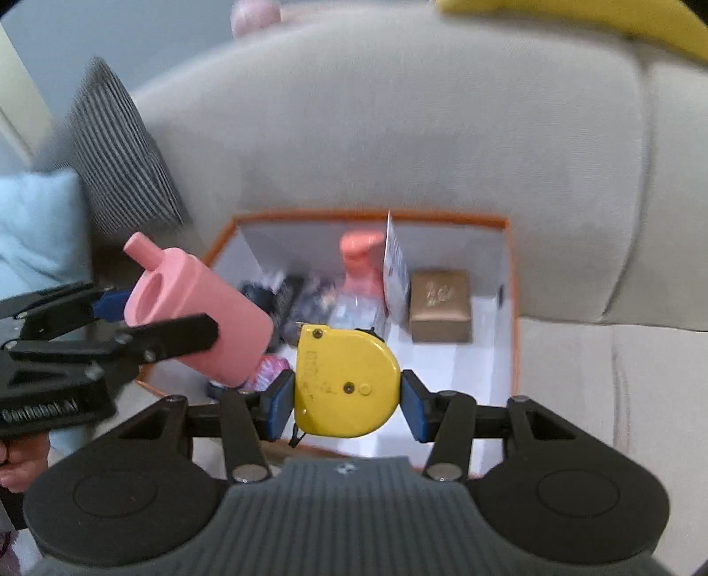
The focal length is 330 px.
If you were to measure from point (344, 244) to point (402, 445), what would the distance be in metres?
0.194

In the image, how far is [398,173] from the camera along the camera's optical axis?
27.6cm

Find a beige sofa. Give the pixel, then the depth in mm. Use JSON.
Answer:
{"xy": [398, 111], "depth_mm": 236}

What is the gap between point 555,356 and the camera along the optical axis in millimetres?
298

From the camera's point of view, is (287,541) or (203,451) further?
(203,451)

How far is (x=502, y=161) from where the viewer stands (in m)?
0.237

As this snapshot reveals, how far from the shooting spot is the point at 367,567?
0.118ft

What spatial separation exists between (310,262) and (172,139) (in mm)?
227

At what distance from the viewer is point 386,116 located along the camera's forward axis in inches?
9.52

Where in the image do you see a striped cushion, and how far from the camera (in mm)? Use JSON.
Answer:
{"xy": [120, 155], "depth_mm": 286}

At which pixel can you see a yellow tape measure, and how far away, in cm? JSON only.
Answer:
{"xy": [345, 381], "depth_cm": 11.8}

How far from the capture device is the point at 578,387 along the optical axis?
10.63 inches

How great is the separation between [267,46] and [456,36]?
0.167m

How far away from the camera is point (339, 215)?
0.313m

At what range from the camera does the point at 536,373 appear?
29.3 centimetres

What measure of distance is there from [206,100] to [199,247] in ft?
0.715

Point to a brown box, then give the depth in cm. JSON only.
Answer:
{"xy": [439, 306], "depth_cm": 31.3}

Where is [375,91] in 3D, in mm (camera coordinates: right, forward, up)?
(17, 230, 170)

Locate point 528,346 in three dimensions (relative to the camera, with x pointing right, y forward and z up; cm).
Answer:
(18.4, 31.3, -4.8)

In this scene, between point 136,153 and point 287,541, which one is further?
point 136,153

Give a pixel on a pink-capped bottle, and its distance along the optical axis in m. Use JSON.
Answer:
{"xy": [361, 275], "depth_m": 0.324}

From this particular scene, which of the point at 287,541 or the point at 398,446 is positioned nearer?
the point at 287,541

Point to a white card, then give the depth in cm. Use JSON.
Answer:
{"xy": [395, 262], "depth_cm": 29.6}
